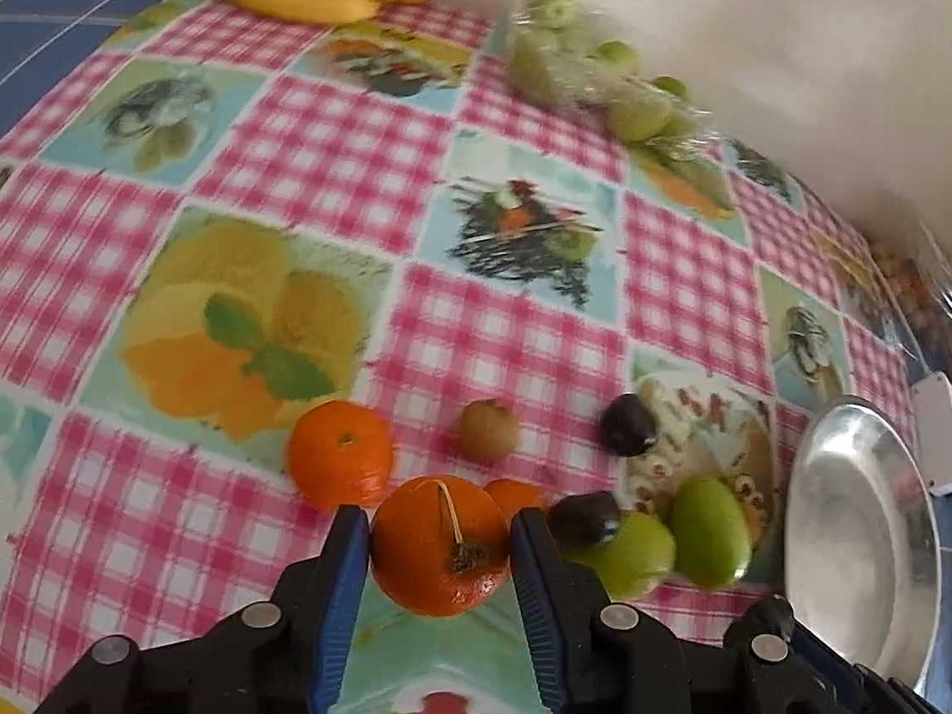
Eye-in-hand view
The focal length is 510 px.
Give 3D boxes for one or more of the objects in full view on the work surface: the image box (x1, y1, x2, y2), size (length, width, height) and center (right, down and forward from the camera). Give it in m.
brown round fruit: [455, 399, 519, 466], [0.023, 0.021, 0.021], [0.003, 0.033, 0.209] m

